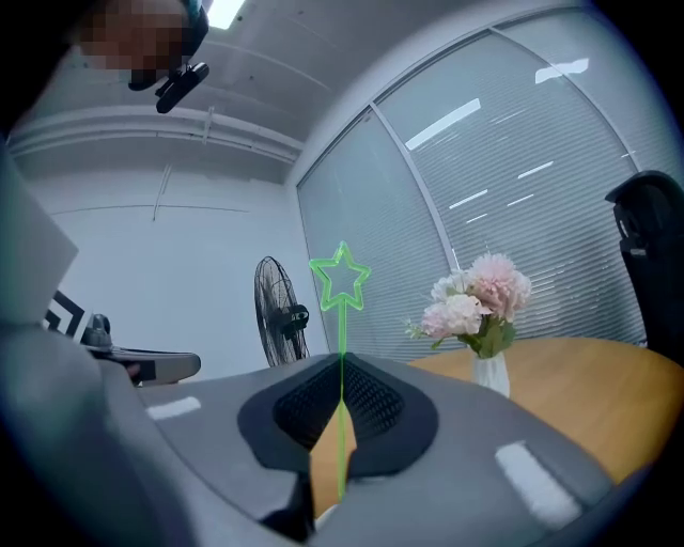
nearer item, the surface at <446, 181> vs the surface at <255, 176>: the surface at <446, 181>
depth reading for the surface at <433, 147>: 68.3 cm
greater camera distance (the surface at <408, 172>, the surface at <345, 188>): the surface at <345, 188>
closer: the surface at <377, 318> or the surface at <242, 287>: the surface at <377, 318>
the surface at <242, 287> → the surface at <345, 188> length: 119.5 cm
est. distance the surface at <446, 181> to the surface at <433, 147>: 22.0 cm
